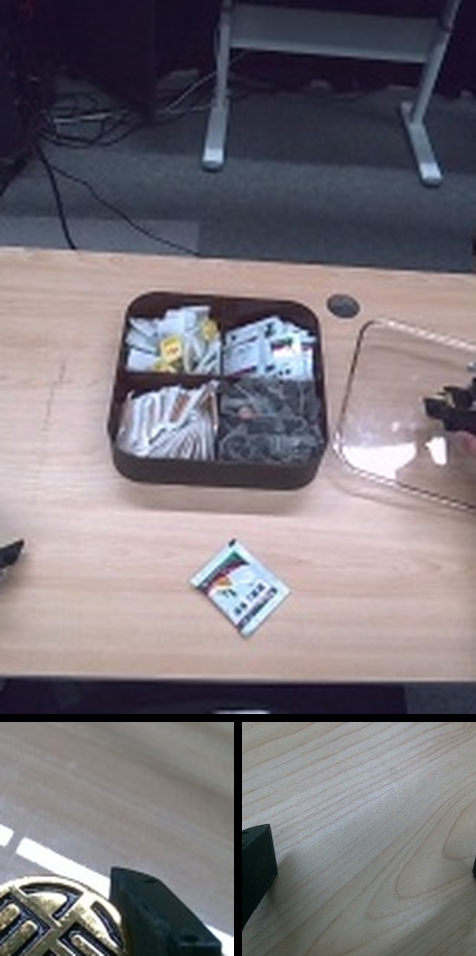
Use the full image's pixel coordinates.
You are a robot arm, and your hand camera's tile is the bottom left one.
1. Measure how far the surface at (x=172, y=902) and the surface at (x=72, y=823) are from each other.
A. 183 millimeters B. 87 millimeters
B.
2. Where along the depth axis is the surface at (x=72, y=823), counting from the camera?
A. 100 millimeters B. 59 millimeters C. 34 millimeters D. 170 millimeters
D.
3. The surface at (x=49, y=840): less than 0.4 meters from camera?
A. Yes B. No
A.
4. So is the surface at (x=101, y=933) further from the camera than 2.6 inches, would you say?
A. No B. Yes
B.
